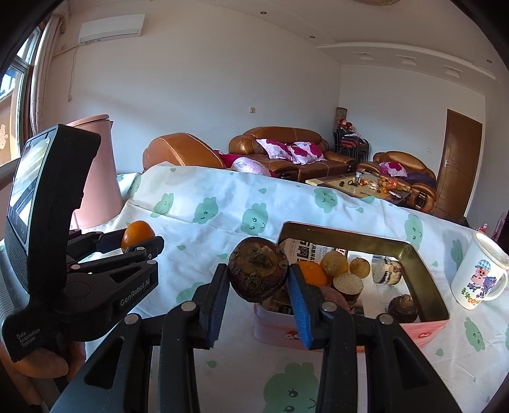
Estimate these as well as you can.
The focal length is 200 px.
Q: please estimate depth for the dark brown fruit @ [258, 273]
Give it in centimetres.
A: 11.0cm
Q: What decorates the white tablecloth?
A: Green cartoon shapes
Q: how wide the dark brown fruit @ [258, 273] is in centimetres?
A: 3.8cm
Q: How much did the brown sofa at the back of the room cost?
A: The photo can't tell us what the sofa cost.
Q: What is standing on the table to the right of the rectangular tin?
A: A white mug
